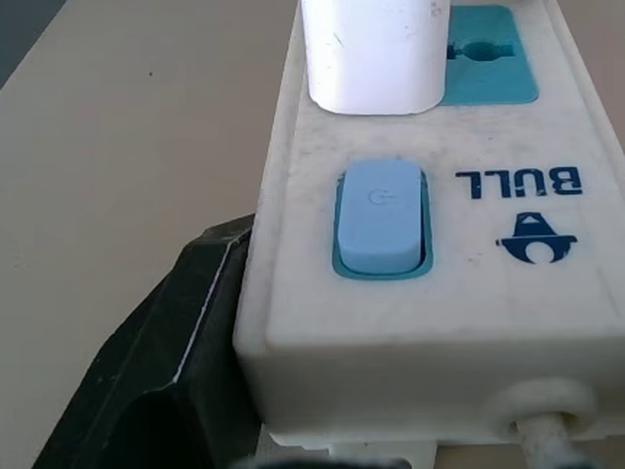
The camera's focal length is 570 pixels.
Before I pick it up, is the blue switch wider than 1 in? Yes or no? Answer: No
